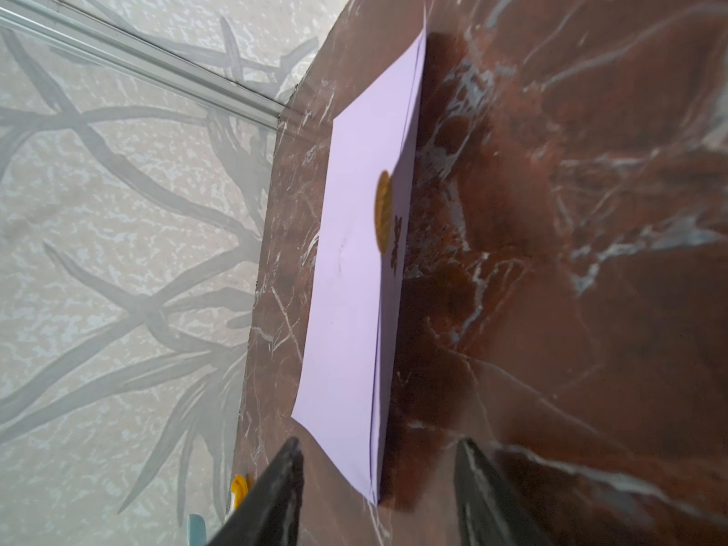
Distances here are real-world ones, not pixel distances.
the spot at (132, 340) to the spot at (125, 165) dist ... 0.204 m
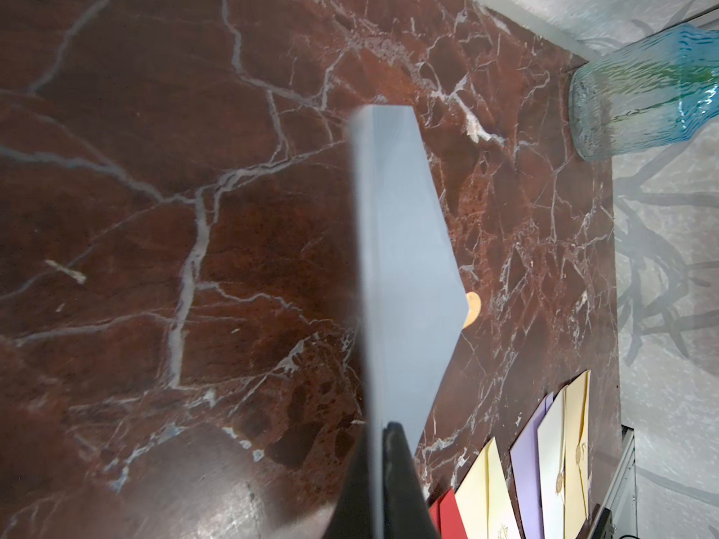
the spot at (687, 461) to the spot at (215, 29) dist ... 1.000 m
